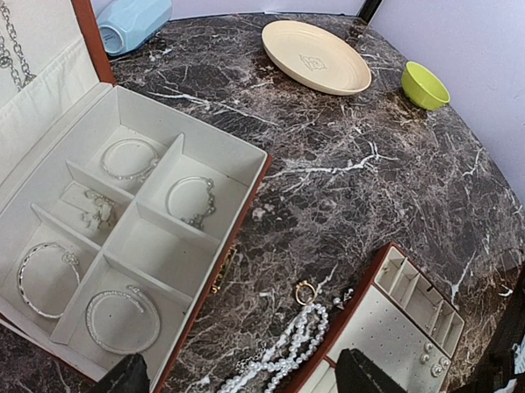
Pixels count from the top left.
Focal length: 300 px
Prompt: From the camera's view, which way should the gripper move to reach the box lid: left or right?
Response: Left

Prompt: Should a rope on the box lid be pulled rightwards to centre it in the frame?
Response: Yes

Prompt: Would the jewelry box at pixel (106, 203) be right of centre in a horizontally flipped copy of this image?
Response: Yes

